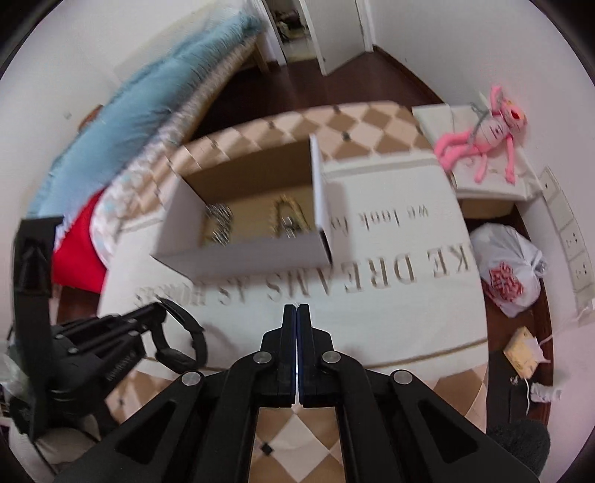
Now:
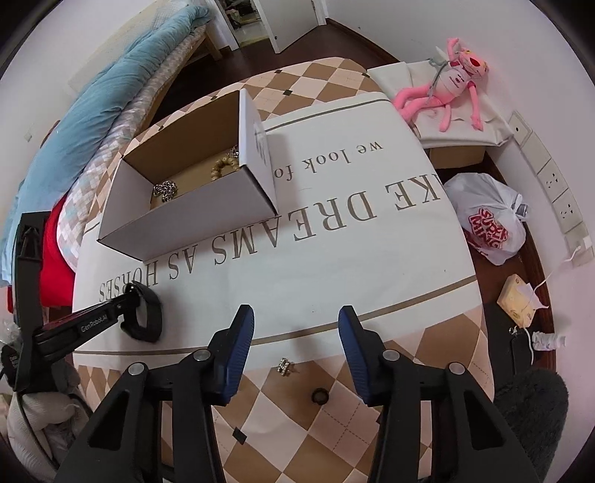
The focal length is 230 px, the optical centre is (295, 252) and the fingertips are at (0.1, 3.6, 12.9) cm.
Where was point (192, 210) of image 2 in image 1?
[260, 252]
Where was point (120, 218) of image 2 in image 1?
[174, 236]
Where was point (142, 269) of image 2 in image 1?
[189, 286]
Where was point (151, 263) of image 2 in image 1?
[199, 283]
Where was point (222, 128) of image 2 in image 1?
[287, 169]
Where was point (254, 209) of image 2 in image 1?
[315, 259]
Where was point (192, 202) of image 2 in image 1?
[260, 247]
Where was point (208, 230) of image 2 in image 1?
[265, 267]
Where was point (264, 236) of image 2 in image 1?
[318, 282]
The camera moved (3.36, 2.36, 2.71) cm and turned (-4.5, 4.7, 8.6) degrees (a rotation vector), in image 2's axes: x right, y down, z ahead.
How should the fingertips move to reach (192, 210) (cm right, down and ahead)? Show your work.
Same point in image 1: (260, 252)
Lens distortion: too large to triangulate
Estimated depth ≈ 16.7 cm
Right of the camera ≈ -8.2 cm
Down from the camera ≈ -3.4 cm
Offset = (right, down, depth) - fingertips = (-8.2, -3.4, 16.7) - (0.1, 3.6, 12.9) = (-8.3, -7.0, 3.8) cm
Between the fingers? no
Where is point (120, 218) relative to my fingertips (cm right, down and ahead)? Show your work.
Same point in image 1: (174, 236)
Lens distortion: too large to triangulate
Estimated depth ≈ 20.3 cm
Right of the camera ≈ -19.9 cm
Down from the camera ≈ -3.9 cm
Offset = (right, down, depth) - fingertips = (-19.9, -3.9, 20.3) - (0.1, 3.6, 12.9) = (-20.0, -7.5, 7.4) cm
Between the fingers? no
